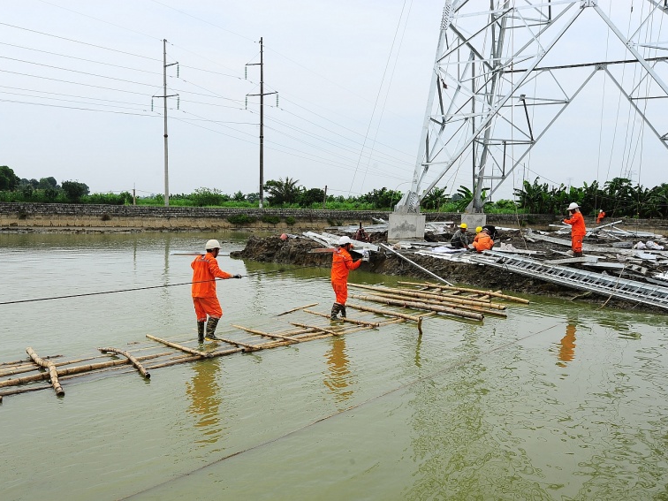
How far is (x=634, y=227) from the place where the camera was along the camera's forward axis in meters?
29.5

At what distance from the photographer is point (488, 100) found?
1952 centimetres

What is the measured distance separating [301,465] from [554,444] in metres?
2.32

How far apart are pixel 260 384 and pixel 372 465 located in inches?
89.4

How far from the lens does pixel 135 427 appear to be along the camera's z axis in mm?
5425

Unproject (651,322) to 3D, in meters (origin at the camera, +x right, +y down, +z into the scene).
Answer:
(5.88, 1.34, 10.70)

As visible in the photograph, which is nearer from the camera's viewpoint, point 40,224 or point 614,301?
point 614,301

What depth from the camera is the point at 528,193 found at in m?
37.1

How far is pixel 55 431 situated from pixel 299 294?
27.4ft

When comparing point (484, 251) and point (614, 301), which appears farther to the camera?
point (484, 251)

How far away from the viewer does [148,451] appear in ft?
16.1

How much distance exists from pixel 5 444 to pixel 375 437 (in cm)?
321

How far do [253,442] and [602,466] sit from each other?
2.97 m

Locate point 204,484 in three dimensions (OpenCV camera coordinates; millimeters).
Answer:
(-973, 1761, 4369)

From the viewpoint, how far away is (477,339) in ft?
30.2

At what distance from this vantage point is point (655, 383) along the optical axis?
7.03 metres

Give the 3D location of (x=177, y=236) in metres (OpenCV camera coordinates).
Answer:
(-8.22, -0.74, 30.46)

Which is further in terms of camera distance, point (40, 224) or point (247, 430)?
point (40, 224)

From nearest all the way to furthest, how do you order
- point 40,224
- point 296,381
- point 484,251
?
point 296,381 < point 484,251 < point 40,224

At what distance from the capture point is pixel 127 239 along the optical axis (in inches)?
1049

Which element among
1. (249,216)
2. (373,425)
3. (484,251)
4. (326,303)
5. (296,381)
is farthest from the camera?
(249,216)

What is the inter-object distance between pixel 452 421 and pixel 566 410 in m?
1.32

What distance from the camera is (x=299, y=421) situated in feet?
18.6
